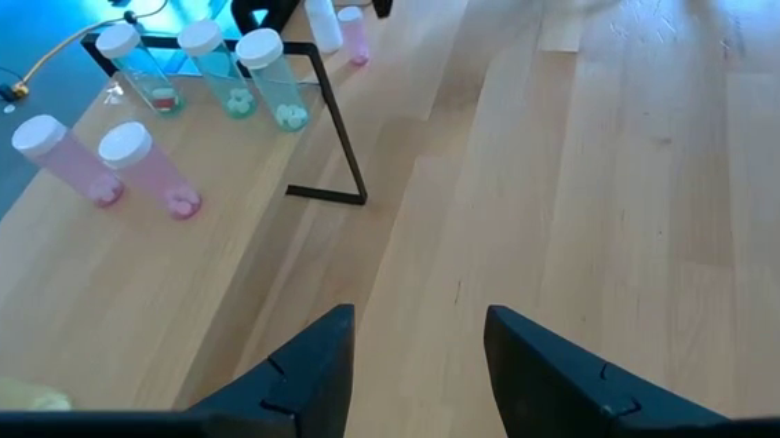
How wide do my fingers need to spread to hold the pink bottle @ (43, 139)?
About 2.4 centimeters.
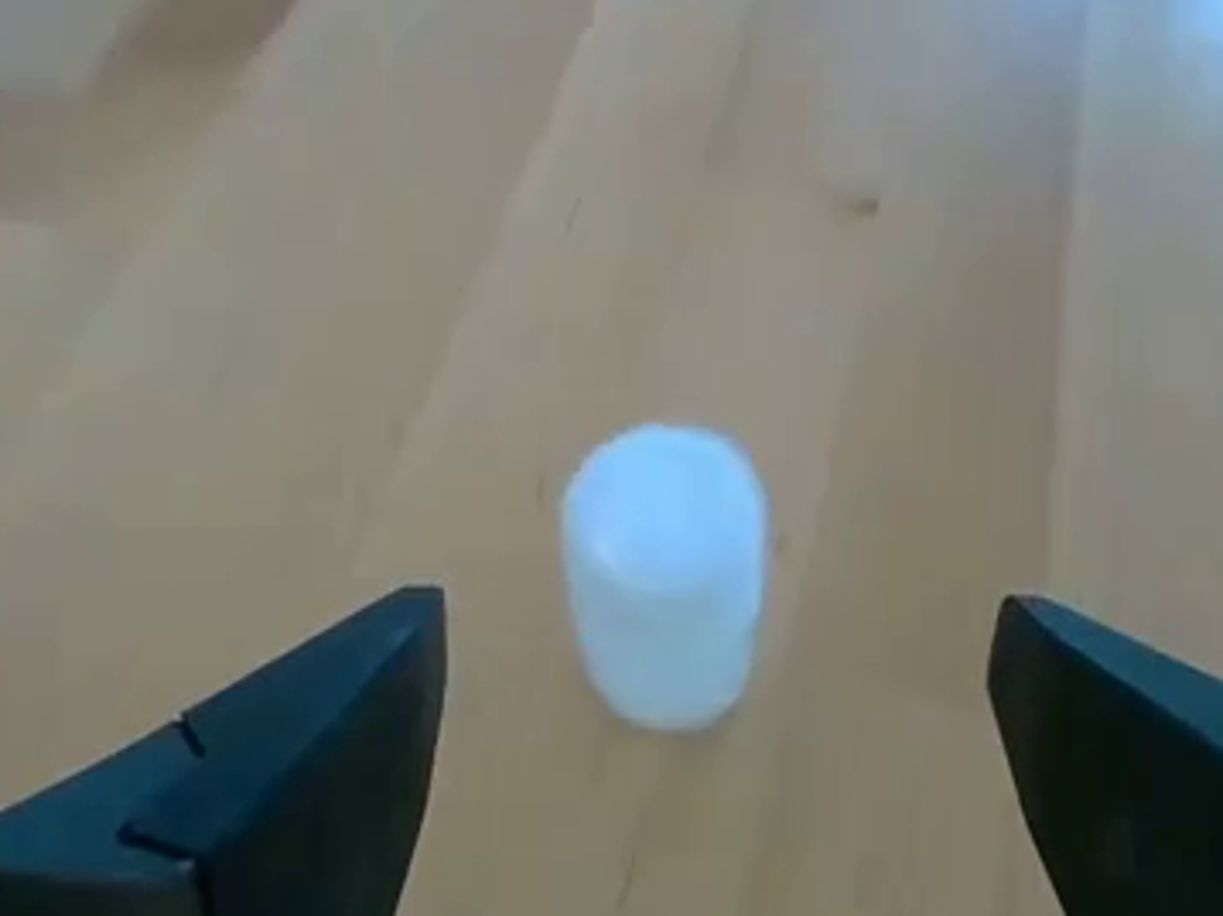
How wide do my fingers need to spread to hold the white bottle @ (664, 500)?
About 3.1 centimeters.
